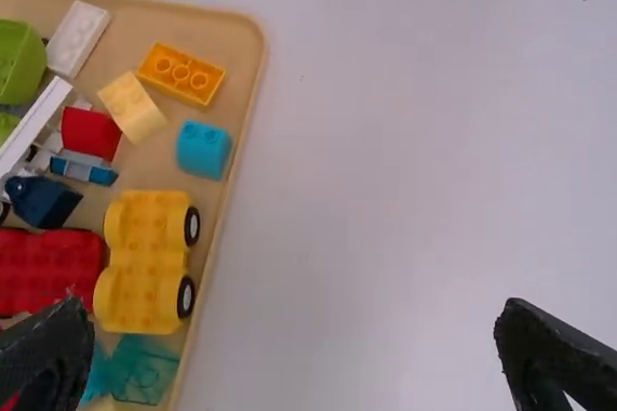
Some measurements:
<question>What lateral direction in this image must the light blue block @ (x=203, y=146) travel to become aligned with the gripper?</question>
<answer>Right</answer>
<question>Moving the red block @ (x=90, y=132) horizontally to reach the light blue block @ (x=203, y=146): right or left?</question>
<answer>Right</answer>
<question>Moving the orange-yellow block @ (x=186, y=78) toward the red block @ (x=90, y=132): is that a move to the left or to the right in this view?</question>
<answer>Left</answer>
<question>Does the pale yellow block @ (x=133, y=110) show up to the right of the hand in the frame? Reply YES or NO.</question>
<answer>NO</answer>
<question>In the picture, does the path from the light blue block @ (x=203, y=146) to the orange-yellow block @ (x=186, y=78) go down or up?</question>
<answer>Up</answer>
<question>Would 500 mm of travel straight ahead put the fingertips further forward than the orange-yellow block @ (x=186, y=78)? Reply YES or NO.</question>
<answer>YES</answer>
